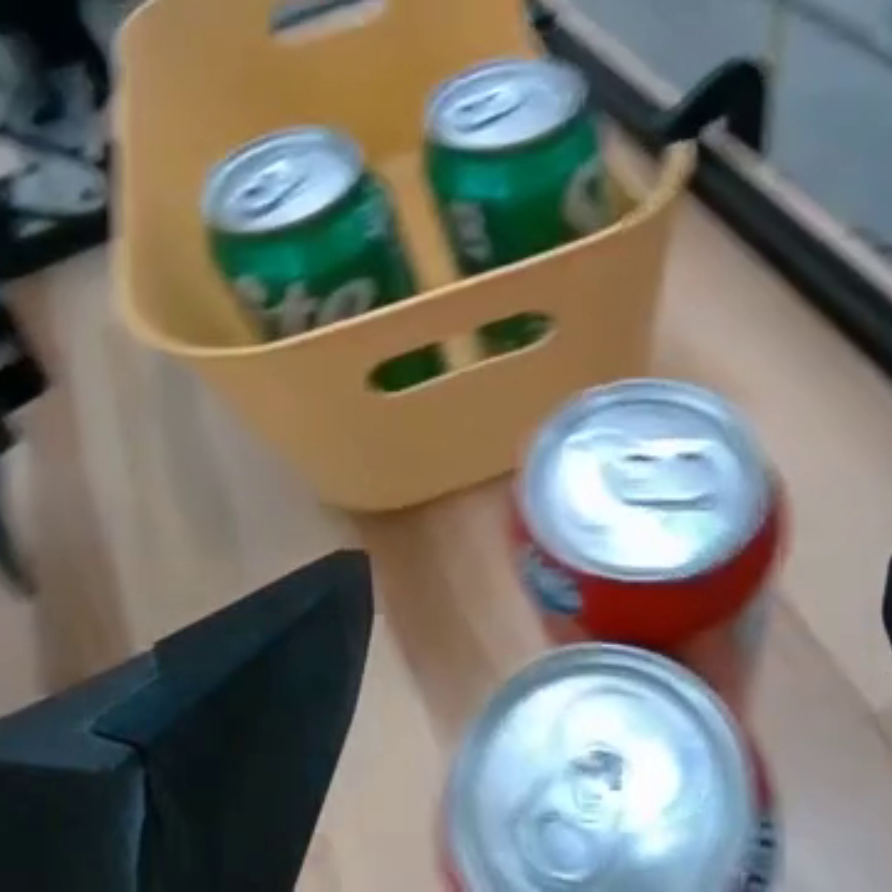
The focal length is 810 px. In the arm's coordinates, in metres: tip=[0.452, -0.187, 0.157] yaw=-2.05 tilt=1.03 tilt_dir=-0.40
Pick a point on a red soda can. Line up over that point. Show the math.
Red soda can: at (605, 791)
Going straight down, the gripper lands at: (646, 691)
Gap right in the picture: about -0.008 m
Gap up in the picture: about -0.015 m
Picture right, in the arm's axes = (cos(yaw), sin(yaw)) = (cos(-2.05), sin(-2.05)) = (-0.461, -0.887)
Picture up, in the arm's axes = (-sin(yaw), cos(yaw)) = (0.887, -0.461)
Move = gap right * picture right + gap up * picture up = -0.008 * (-0.461, -0.887) + (-0.015) * (0.887, -0.461) = (-0.010, 0.014) m
New position = tip + move = (0.452, -0.187) + (-0.010, 0.014) = (0.442, -0.173) m
Distance to move = sqrt((-0.010)^2 + 0.014^2) = 0.017 m
Lined up already (within 0.02 m)? 0.017 < 0.02, so yes
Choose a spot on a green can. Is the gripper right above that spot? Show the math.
Green can: at (519, 182)
Going straight down, the gripper lands at: (646, 691)
Gap right in the picture: about -0.028 m
Gap up in the picture: about 0.163 m
Picture right, in the arm's axes = (cos(yaw), sin(yaw)) = (cos(-2.05), sin(-2.05)) = (-0.461, -0.887)
Picture up, in the arm's axes = (-sin(yaw), cos(yaw)) = (0.887, -0.461)
Move = gap right * picture right + gap up * picture up = -0.028 * (-0.461, -0.887) + 0.163 * (0.887, -0.461) = (0.157, -0.050) m
New position = tip + move = (0.452, -0.187) + (0.157, -0.050) = (0.609, -0.237) m
Distance to move = sqrt(0.157^2 + (-0.050)^2) = 0.165 m
Lined up (within 0.02 m)? 0.165 >= 0.02, so no
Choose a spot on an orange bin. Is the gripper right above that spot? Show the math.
Orange bin: at (226, 78)
Going straight down, the gripper lands at: (646, 691)
Gap right in the picture: about -0.194 m
Gap up in the picture: about 0.349 m
Picture right, in the arm's axes = (cos(yaw), sin(yaw)) = (cos(-2.05), sin(-2.05)) = (-0.461, -0.887)
Picture up, in the arm's axes = (-sin(yaw), cos(yaw)) = (0.887, -0.461)
Move = gap right * picture right + gap up * picture up = -0.194 * (-0.461, -0.887) + 0.349 * (0.887, -0.461) = (0.399, 0.011) m
New position = tip + move = (0.452, -0.187) + (0.399, 0.011) = (0.851, -0.176) m
Distance to move = sqrt(0.399^2 + 0.011^2) = 0.399 m
Lined up (within 0.02 m)? 0.399 >= 0.02, so no
